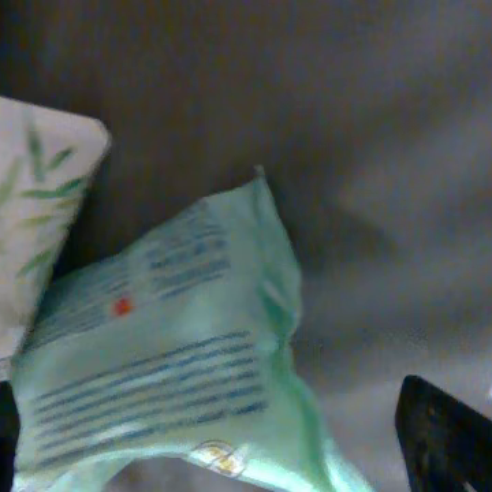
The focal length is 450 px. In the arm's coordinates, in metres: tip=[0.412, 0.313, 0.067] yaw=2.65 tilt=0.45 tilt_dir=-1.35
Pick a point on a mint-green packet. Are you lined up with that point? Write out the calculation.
Mint-green packet: pixel (156, 376)
Spot straight below the gripper: (248, 343)
Offset right in the picture: about -0.014 m
Offset up in the picture: about 0.003 m
Picture right, in the arm's axes = (cos(yaw), sin(yaw)) = (cos(2.65), sin(2.65)) = (-0.882, 0.472)
Picture up, in the arm's axes = (-sin(yaw), cos(yaw)) = (-0.472, -0.882)
Move = offset right * picture right + offset up * picture up = -0.014 * (-0.882, 0.472) + 0.003 * (-0.472, -0.882) = (0.011, -0.009) m
New position = tip + move = (0.412, 0.313) + (0.011, -0.009) = (0.423, 0.304) m
Distance to move = sqrt(0.011^2 + (-0.009)^2) = 0.014 m
Lined up (within 0.02 m)? 0.014 < 0.02, so yes
